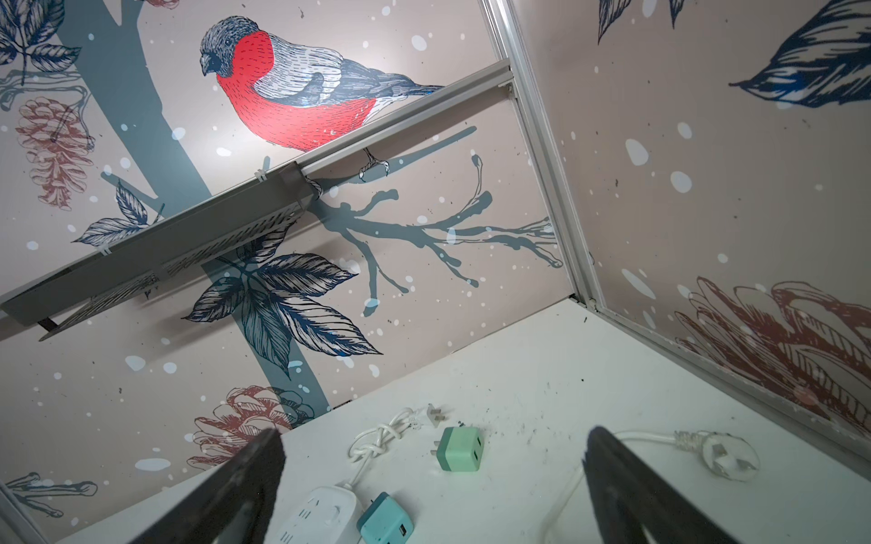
Operator: For a two-finger grasp, how wide is the green plug at column 461, row 446?
Robot: Approximately 0.053m.
Operator: Which has the larger depth value, the teal plug at column 385, row 526 or the green plug at column 461, row 446?
Robot: The green plug.
